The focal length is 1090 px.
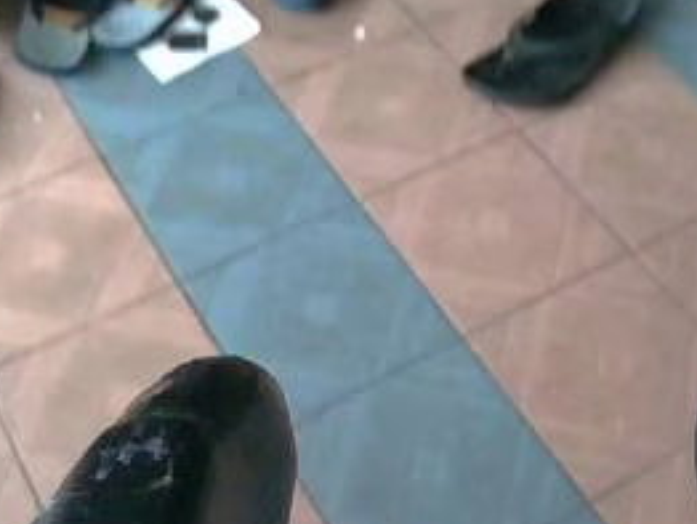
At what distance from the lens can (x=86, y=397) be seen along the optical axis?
38.23 inches

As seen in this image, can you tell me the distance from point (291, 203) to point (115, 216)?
17.2 centimetres

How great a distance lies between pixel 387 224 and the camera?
105.7 centimetres

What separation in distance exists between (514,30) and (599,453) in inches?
18.64

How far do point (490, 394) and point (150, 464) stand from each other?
34.72 inches

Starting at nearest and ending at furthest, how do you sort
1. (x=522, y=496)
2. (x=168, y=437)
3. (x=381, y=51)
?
(x=168, y=437) < (x=522, y=496) < (x=381, y=51)

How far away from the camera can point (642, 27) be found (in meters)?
1.181

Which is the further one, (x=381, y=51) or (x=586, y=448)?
(x=381, y=51)

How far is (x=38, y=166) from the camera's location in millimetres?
1136

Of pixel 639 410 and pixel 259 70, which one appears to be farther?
pixel 259 70

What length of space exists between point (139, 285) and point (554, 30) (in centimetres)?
49.8

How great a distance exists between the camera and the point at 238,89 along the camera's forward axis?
46.45 inches

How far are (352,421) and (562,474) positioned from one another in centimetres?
18.7

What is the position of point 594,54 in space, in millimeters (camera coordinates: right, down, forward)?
(256, -214, 1125)

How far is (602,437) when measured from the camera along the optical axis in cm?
90.3

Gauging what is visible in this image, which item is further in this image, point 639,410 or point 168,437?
point 639,410

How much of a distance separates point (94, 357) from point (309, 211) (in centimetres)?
24.8

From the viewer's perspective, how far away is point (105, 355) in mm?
995

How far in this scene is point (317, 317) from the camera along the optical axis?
1.002 m

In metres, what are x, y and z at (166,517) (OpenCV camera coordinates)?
(-0.011, 0.016, 0.068)

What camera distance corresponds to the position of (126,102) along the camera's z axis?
3.881 feet

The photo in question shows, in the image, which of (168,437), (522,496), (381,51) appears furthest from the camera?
(381,51)

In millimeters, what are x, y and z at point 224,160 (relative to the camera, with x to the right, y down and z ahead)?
(-124, -100, 1121)
